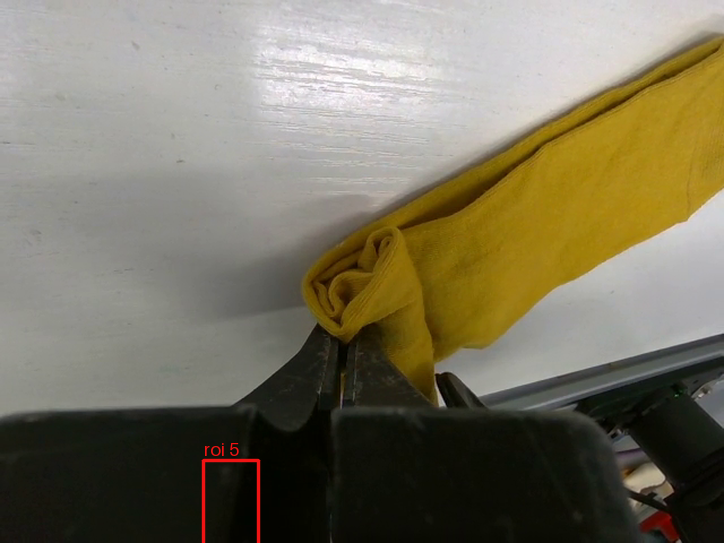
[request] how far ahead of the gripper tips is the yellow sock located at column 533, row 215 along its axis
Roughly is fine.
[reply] 36 millimetres
